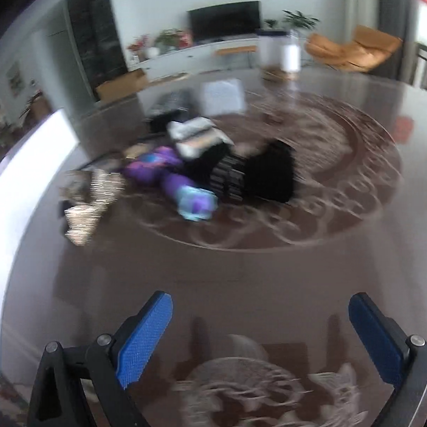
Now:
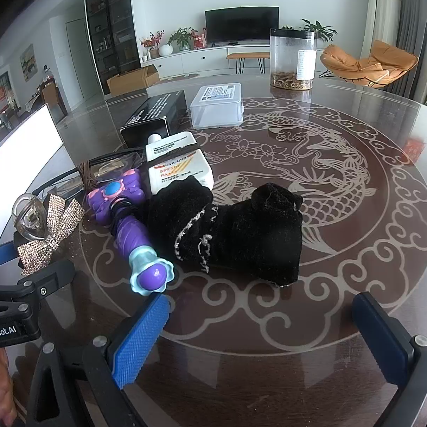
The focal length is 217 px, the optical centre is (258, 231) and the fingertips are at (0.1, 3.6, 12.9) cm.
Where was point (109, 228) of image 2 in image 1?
[149, 190]
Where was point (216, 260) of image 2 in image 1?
[240, 193]
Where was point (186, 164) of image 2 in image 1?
[207, 138]
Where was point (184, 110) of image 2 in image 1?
[192, 103]
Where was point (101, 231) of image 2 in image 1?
[140, 193]
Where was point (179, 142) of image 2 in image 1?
[197, 124]
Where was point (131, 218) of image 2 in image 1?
[174, 174]
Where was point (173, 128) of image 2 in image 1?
[186, 117]
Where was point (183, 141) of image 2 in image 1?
[200, 124]
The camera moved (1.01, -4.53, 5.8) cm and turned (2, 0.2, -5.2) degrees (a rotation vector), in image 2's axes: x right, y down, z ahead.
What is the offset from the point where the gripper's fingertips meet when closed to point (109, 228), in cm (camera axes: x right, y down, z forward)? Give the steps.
Same point in image 1: (149, 190)
Lens distortion: too large to triangulate
Estimated depth ≈ 14.9 cm
Right of the camera ≈ -12.4 cm
Down from the camera ≈ -0.3 cm
From the fingertips = (right, down, depth) − fingertips = (-12.4, -0.3, 14.9) − (0.1, 3.6, 12.9) = (-12.5, -3.9, 2.0) cm
Between the fingers? no
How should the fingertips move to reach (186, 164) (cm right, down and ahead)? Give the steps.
Same point in image 1: (207, 138)
Lens distortion: large, but it mostly cancels out here
Corrected for the turn = (207, 138) rotated by (-2, -0.2, 5.2) degrees = (215, 143)
Disparity in x = 215 − 186 = 29 px
Pixels from centre = 215 − 258 = -43 px
Depth = (focal length × move right − pixels from centre × move ahead) ÷ disparity = (217 × 1.01 − (-43) × 5.8) ÷ 29 = (219.17 − (-249.4)) ÷ 29 = 468.57 ÷ 29 = 16.2 cm
Right of the camera ≈ -5.7 cm
Down from the camera ≈ -5.4 cm
From the fingertips = (right, down, depth) − fingertips = (-5.7, -5.4, 16.2) − (0.1, 3.6, 12.9) = (-5.8, -9.0, 3.3) cm
Between the fingers? no
